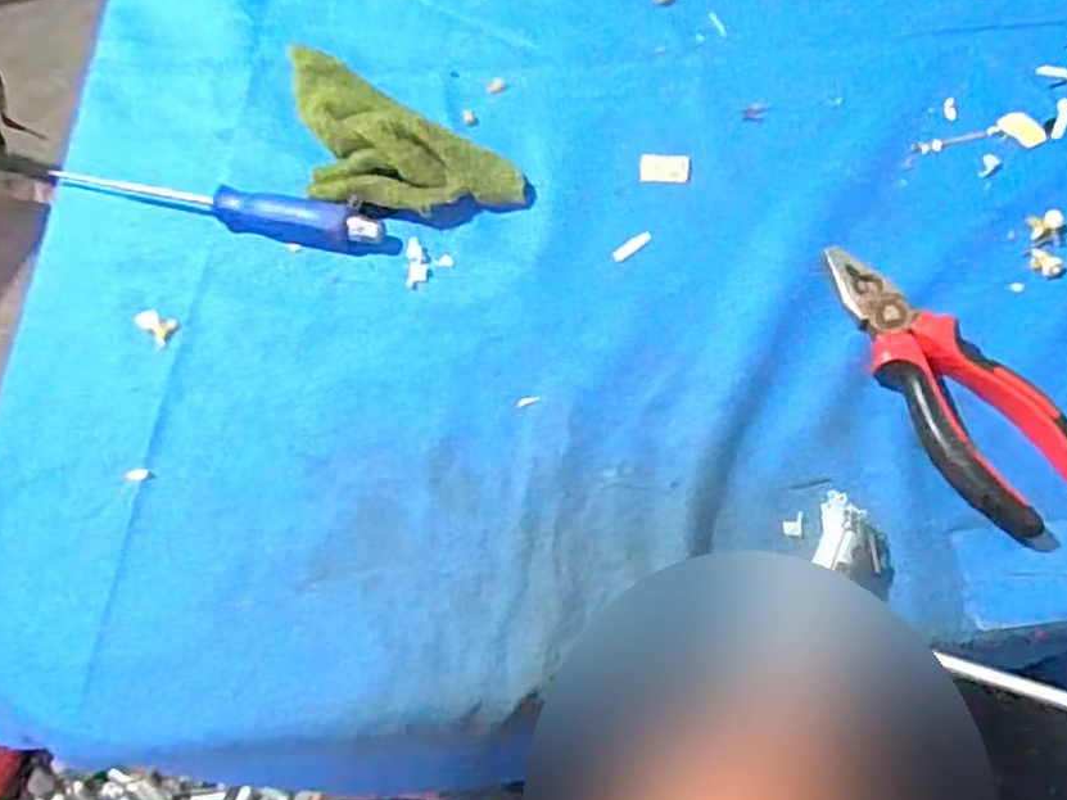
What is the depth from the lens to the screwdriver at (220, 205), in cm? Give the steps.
Opposite edges: (51, 180), (387, 236)
True size across the view ≈ 18.0 cm
Size in the image = √((387 − 51)² + (236 − 180)²) = 341 px
Focal length ≈ 880 px
Distance from the camera = focal length × true size / size in the image = 880 × 18.0 / 341 = 46.5 cm
